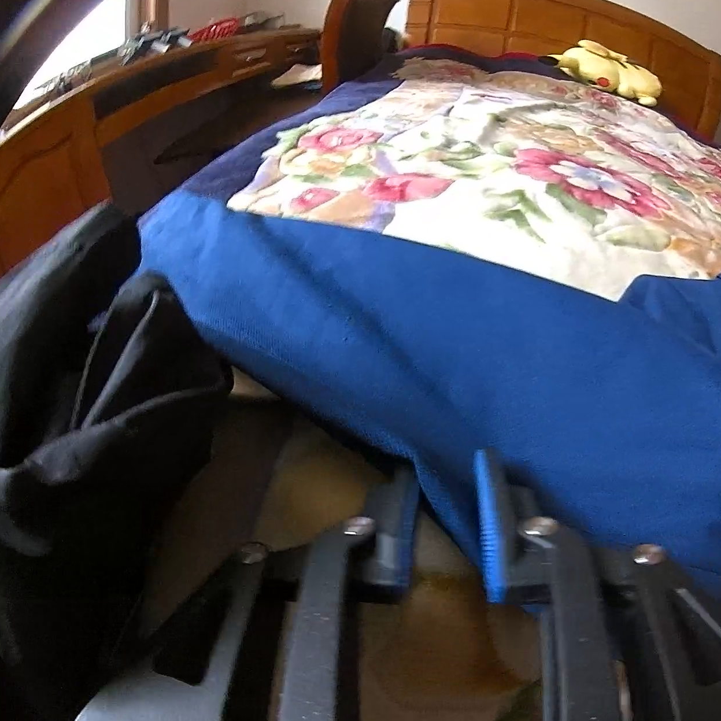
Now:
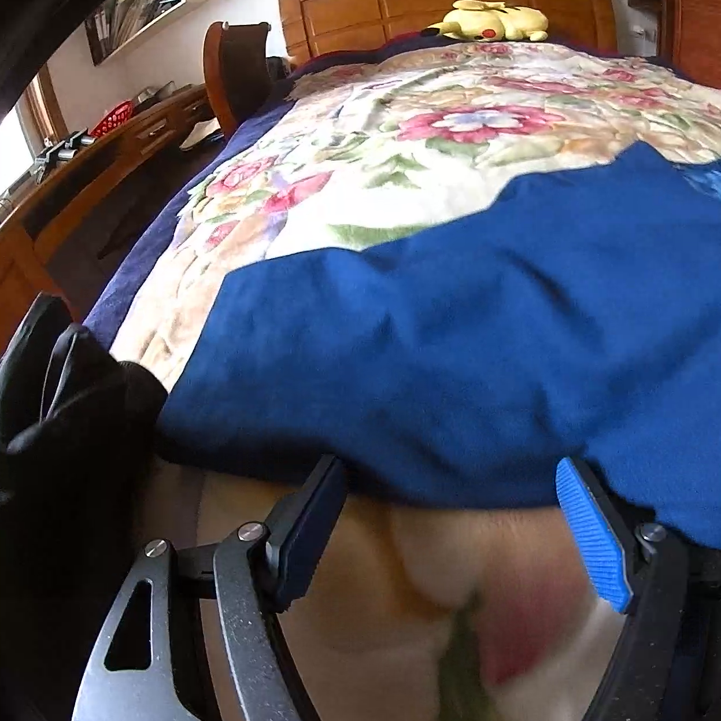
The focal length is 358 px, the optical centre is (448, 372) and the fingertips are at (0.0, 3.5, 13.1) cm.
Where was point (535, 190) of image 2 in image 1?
[661, 297]
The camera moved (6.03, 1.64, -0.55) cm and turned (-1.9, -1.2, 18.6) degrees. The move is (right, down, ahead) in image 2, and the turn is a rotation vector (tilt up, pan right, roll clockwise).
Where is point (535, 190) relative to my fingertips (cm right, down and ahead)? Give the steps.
Match in image 1: (661, 297)
Lens distortion: too large to triangulate
Estimated depth ≈ 17.7 cm
Right of the camera ≈ 4.8 cm
Down from the camera ≈ -10.1 cm
From the fingertips = (right, down, depth) - fingertips = (4.8, -10.1, 17.7) - (0.0, 3.5, 13.1) = (4.8, -13.6, 4.6) cm
Between the fingers? no
